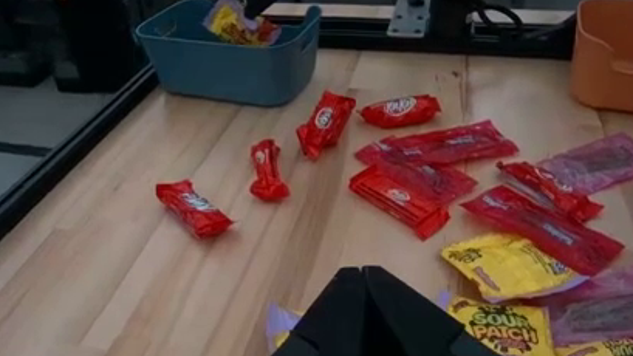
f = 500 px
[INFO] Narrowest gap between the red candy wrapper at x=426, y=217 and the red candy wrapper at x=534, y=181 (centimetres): 7.6 centimeters
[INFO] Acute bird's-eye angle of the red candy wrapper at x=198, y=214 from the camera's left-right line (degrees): 50°
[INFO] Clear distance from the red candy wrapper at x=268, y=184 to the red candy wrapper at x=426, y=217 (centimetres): 5.6 centimeters
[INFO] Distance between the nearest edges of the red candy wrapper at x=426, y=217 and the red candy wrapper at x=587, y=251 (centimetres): 1.4 centimeters
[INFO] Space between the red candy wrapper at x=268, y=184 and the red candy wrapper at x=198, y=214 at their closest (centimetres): 3.9 centimeters
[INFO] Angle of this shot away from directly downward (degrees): 53°
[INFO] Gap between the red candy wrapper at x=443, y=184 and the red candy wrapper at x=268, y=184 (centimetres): 8.8 centimeters
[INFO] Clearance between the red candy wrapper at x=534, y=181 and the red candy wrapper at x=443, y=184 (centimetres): 2.7 centimeters
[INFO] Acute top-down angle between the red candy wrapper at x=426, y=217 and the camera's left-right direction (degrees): 47°
